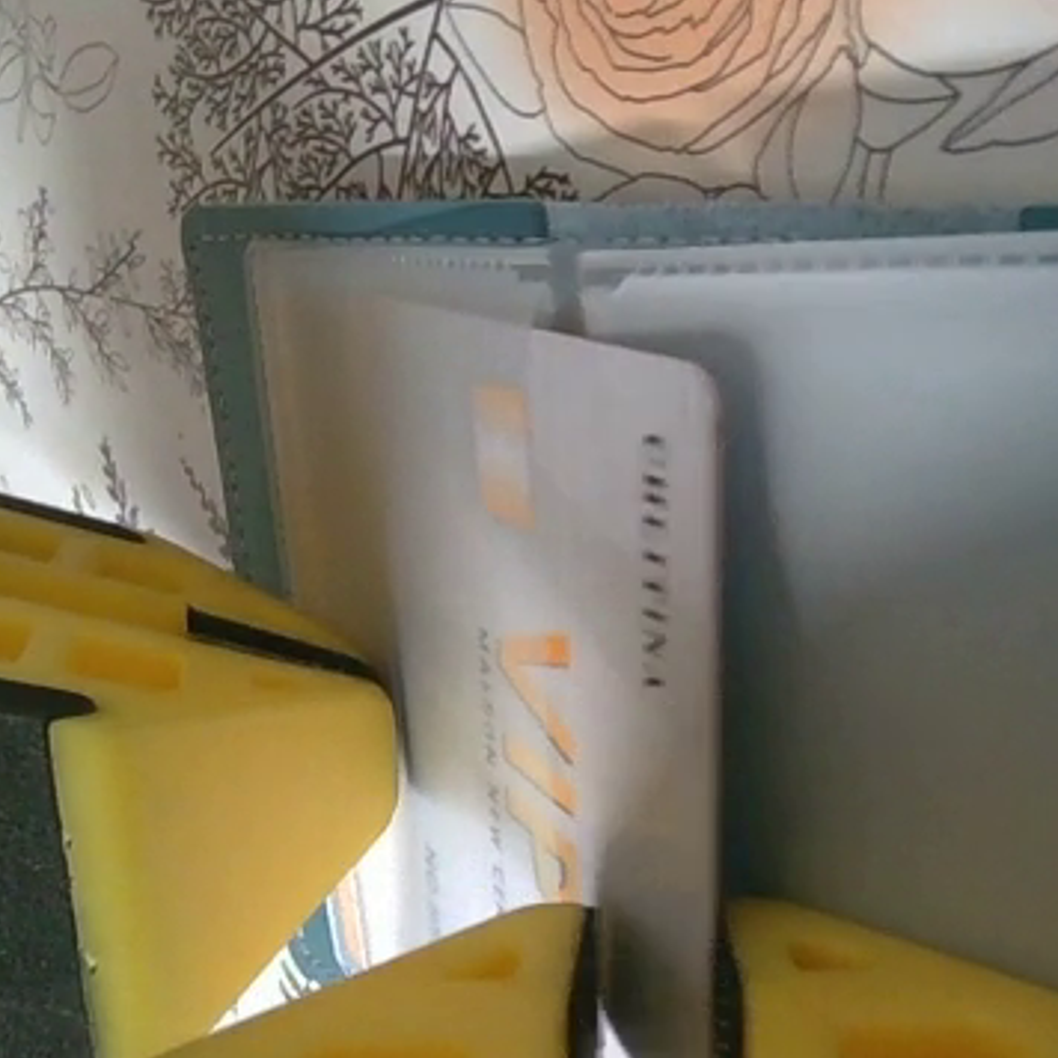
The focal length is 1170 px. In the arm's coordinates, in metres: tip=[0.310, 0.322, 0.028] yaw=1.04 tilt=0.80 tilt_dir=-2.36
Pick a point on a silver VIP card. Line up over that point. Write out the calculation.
Silver VIP card: pixel (575, 661)
Where the gripper would land: (653, 952)
Error right in the picture ~ -0.009 m
Error up in the picture ~ 0.023 m
Picture right, in the arm's axes = (cos(yaw), sin(yaw)) = (cos(1.04), sin(1.04)) = (0.506, 0.862)
Picture up, in the arm's axes = (-sin(yaw), cos(yaw)) = (-0.862, 0.506)
Move = error right * picture right + error up * picture up = -0.009 * (0.506, 0.862) + 0.023 * (-0.862, 0.506) = (-0.024, 0.004) m
New position = tip + move = (0.310, 0.322) + (-0.024, 0.004) = (0.286, 0.326) m
Length of the move = sqrt((-0.024)**2 + 0.004**2) = 0.024 m
Lined up before the move (within 0.02 m)? 0.024 >= 0.02, so no
